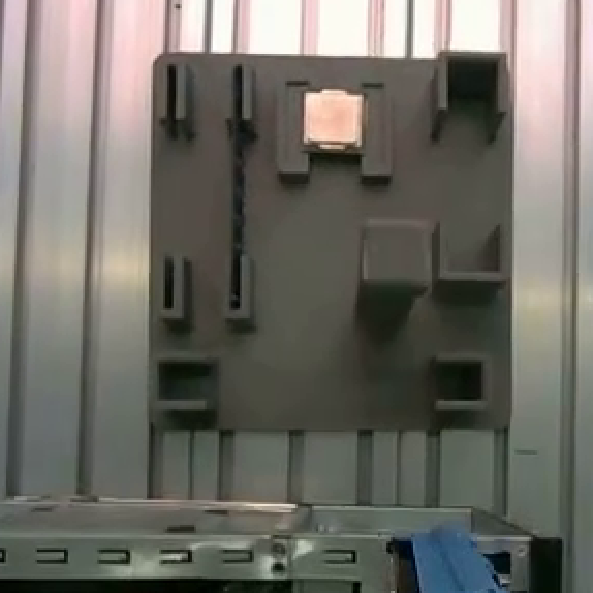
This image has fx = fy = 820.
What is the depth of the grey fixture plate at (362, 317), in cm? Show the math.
True size ~ 21.5 cm
Opposite edges: (331, 58), (331, 428)
Apparent size = 428 - 58 = 370 px
Distance from the camera = focal length * true size / apparent size = 820 * 21.5 / 370 = 47.6 cm
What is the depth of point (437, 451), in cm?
47.9
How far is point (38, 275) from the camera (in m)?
0.467
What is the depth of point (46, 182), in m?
0.470
